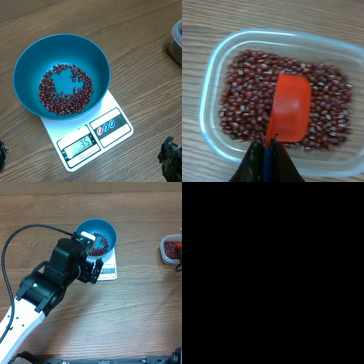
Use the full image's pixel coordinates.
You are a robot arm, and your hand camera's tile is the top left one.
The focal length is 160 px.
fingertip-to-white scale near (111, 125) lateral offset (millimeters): right: 52
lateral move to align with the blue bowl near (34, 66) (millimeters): left: 101
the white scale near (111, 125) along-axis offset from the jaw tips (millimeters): 194
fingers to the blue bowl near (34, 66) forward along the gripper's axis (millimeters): 246
